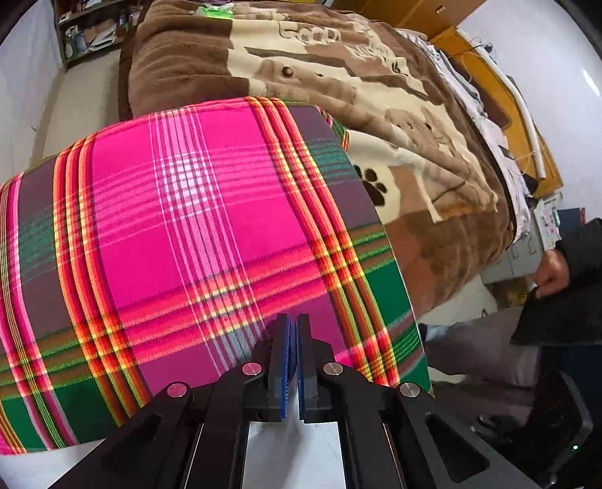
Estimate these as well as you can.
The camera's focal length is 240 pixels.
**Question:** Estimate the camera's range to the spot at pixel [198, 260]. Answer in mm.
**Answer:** Around 116 mm

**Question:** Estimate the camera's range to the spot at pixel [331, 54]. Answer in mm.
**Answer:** Around 706 mm

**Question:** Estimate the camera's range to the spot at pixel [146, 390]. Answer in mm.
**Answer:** Around 89 mm

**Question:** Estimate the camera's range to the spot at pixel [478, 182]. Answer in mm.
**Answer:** Around 761 mm

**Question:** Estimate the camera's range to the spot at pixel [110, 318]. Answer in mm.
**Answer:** Around 91 mm

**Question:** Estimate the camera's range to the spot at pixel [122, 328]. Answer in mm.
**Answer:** Around 93 mm

